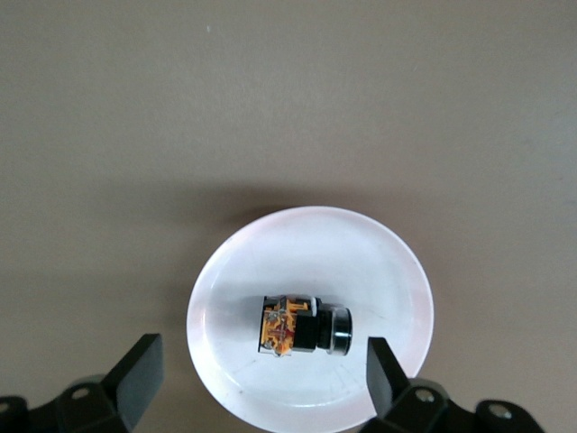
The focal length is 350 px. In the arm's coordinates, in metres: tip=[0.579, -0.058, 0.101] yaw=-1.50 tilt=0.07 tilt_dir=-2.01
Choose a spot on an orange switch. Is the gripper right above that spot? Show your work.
Orange switch: at (301, 327)
Where the gripper would land: (266, 276)
Error right in the picture ≈ 0.024 m
Error up in the picture ≈ -0.031 m
Picture right, in the arm's axes = (cos(yaw), sin(yaw)) = (cos(-1.50), sin(-1.50)) = (0.071, -0.997)
Picture up, in the arm's axes = (-sin(yaw), cos(yaw)) = (0.997, 0.071)
Move = error right × picture right + error up × picture up = 0.024 × (0.071, -0.997) + (-0.031) × (0.997, 0.071) = (-0.029, -0.026) m
Goal = tip + move = (0.579, -0.058) + (-0.029, -0.026) = (0.550, -0.084) m
Length of the move = √((-0.029)² + (-0.026)²) = 0.039 m
Lined up (within 0.02 m)? 0.039 ≥ 0.02, so no
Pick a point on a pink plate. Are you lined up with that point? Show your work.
Pink plate: at (306, 249)
Where the gripper would land: (266, 276)
Error right in the picture ≈ 0.031 m
Error up in the picture ≈ 0.020 m
Picture right, in the arm's axes = (cos(yaw), sin(yaw)) = (cos(-1.50), sin(-1.50)) = (0.071, -0.997)
Picture up, in the arm's axes = (-sin(yaw), cos(yaw)) = (0.997, 0.071)
Move = error right × picture right + error up × picture up = 0.031 × (0.071, -0.997) + 0.020 × (0.997, 0.071) = (0.022, -0.029) m
Goal = tip + move = (0.579, -0.058) + (0.022, -0.029) = (0.601, -0.087) m
Length of the move = √(0.022² + (-0.029)²) = 0.036 m
Lined up (within 0.02 m)? 0.036 ≥ 0.02, so no
